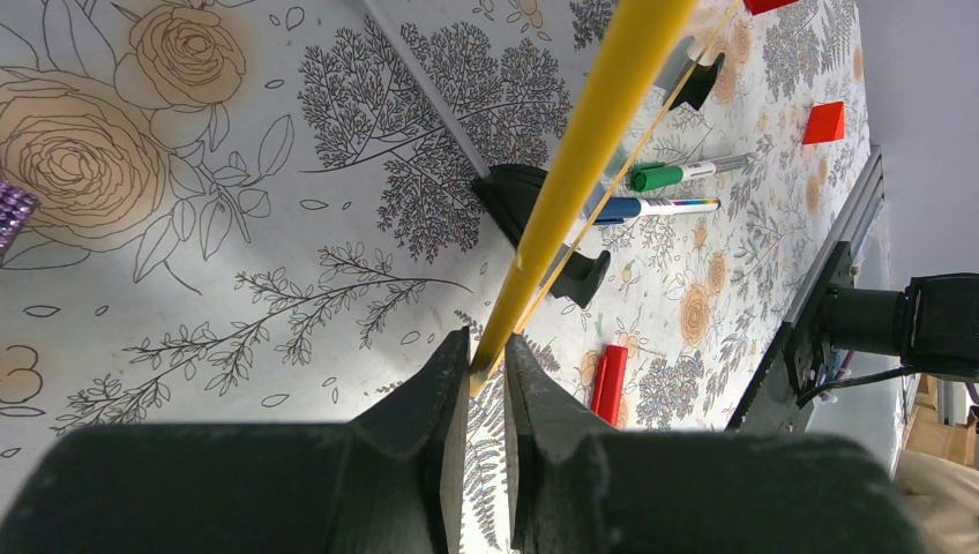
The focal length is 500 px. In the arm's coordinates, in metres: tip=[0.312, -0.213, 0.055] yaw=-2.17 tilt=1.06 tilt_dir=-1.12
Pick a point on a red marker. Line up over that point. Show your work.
Red marker: pixel (610, 372)
Going straight down, the gripper lands at: (403, 331)
Offset right in the image ≈ 0.123 m
Offset up in the image ≈ -0.030 m
Image right, in the arm's axes = (cos(yaw), sin(yaw)) = (cos(-2.17), sin(-2.17)) = (-0.564, -0.826)
Image up, in the arm's axes = (-sin(yaw), cos(yaw)) = (0.826, -0.564)
Move = offset right × image right + offset up × image up = 0.123 × (-0.564, -0.826) + (-0.030) × (0.826, -0.564) = (-0.094, -0.085) m
Target = tip + move = (0.312, -0.213) + (-0.094, -0.085) = (0.218, -0.298) m
Length of the move = √((-0.094)² + (-0.085)²) = 0.127 m
Lined up already (within 0.02 m)? 0.127 ≥ 0.02, so no
